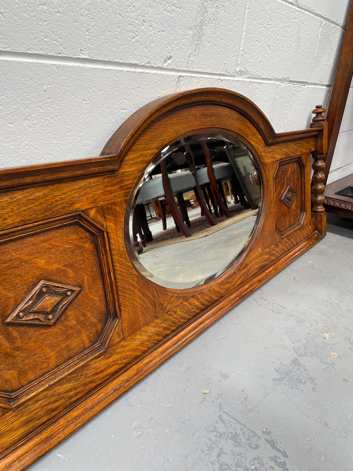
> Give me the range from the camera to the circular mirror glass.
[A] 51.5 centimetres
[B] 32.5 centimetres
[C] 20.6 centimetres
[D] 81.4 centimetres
D
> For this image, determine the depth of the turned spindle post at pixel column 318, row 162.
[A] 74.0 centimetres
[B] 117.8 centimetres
B
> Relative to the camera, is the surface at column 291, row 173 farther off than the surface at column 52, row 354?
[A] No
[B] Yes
B
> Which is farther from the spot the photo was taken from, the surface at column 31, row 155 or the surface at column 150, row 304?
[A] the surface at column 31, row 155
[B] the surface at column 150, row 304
B
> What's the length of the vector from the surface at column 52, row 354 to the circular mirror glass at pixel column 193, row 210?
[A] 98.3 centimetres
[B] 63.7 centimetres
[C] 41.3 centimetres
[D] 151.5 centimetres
C
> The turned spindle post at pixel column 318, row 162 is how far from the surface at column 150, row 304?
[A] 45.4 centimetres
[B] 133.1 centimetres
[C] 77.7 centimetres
C
